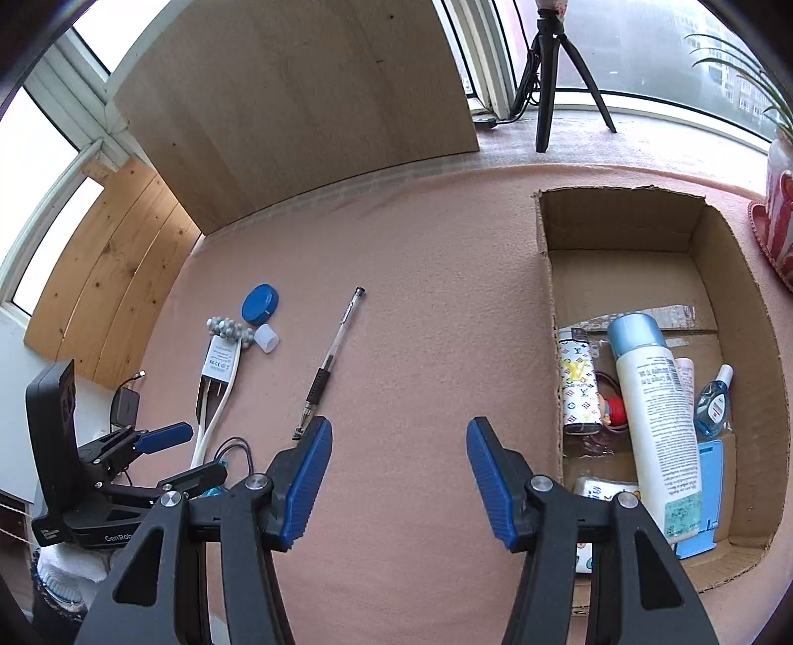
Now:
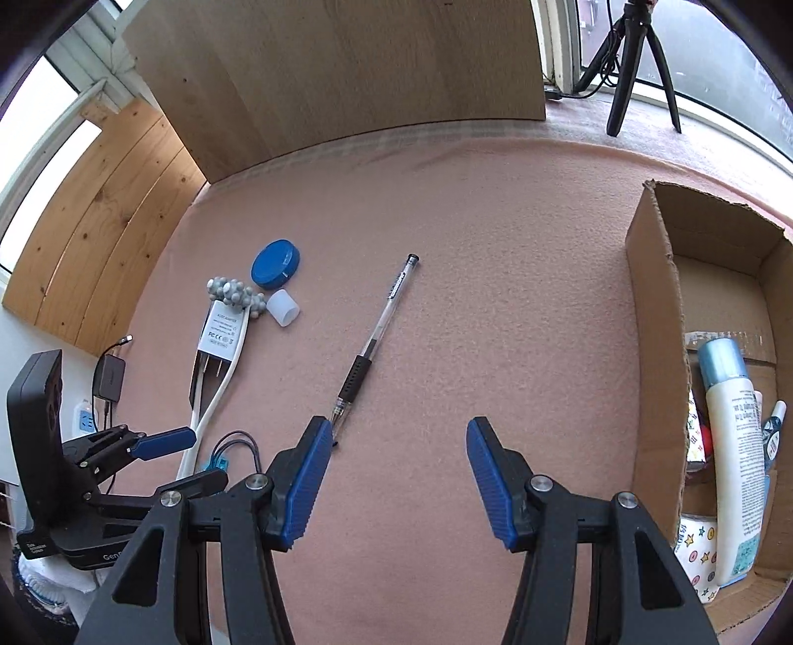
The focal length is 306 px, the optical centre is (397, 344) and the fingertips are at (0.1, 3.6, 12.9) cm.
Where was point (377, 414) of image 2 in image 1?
[335, 412]
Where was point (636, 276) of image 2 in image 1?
[542, 276]
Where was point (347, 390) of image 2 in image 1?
[312, 395]
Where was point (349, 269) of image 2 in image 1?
[314, 303]
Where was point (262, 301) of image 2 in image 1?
[251, 334]
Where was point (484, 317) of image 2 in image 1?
[413, 329]
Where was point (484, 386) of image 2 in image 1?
[413, 382]
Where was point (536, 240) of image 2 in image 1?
[457, 262]
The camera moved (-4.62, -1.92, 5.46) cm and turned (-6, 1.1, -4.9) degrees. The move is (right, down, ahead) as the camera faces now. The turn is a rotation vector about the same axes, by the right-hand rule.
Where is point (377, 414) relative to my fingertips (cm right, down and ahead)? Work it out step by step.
In image 1: (335, 412)
Lens distortion: small
Corrected for the turn = (335, 412) rotated by (6, -1.1, 4.9) degrees = (326, 374)
Parallax in x = 326 - 377 = -51 px
Pixels from centre = 326 - 397 = -71 px
Depth = (focal length × move right - pixels from centre × move ahead) / parallax = (306 × (-4.62) - (-71) × 5.46) / (-51) = (-1413.72 - (-387.66)) / (-51) = -1026.06 / (-51) = 20.1 cm
Right of the camera = (x - centre x) × depth / focal length = (377 - 397) × 20.1 / 306 = -1.3 cm
Down from the camera = (y - centre y) × depth / focal length = (414 - 344) × 20.1 / 306 = 4.6 cm
Offset = (right, down, depth) - fingertips = (-1.3, 4.6, 20.1) - (0.1, 3.6, 12.9) = (-1.4, 1.0, 7.2) cm
If I closed now, would that point be between the fingertips? no
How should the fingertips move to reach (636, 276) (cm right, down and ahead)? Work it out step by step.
In image 1: (542, 276)
Lens distortion: too large to triangulate
Estimated depth ≈ 15.3 cm
Right of the camera ≈ 15.8 cm
Down from the camera ≈ -4.5 cm
Offset = (right, down, depth) - fingertips = (15.8, -4.5, 15.3) - (0.1, 3.6, 12.9) = (15.7, -8.1, 2.4) cm
If I closed now, would that point be between the fingertips? no
